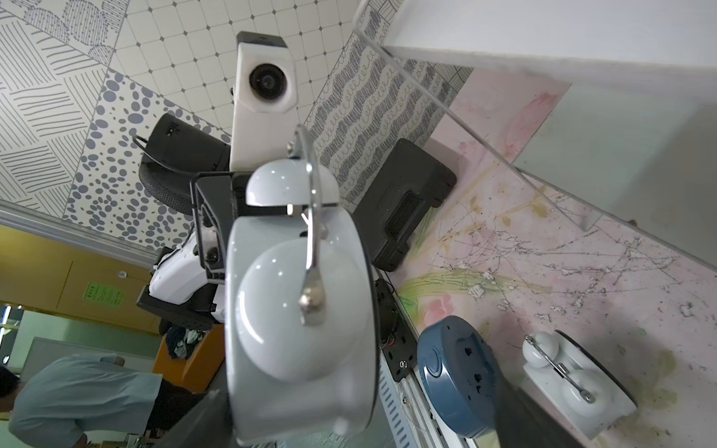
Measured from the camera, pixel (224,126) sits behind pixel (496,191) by 12.8 centimetres.
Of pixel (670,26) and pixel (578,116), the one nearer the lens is pixel (670,26).
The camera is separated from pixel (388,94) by 69.7 centimetres.
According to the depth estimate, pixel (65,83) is 53.4 centimetres from the camera.
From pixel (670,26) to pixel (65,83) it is 76.4 centimetres.
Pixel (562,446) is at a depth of 6.7 centimetres.
